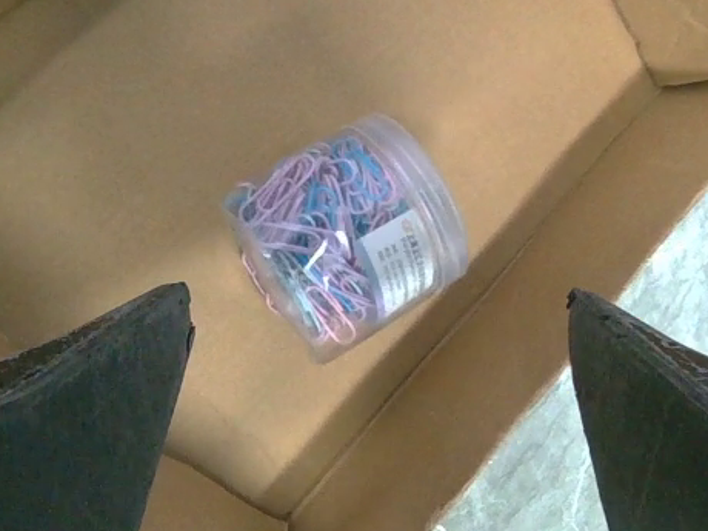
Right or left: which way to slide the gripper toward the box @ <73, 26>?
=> left
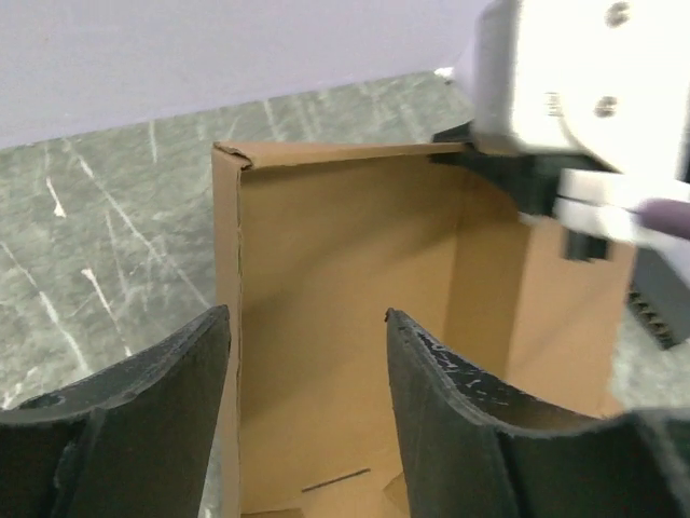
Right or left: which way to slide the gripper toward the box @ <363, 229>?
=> right
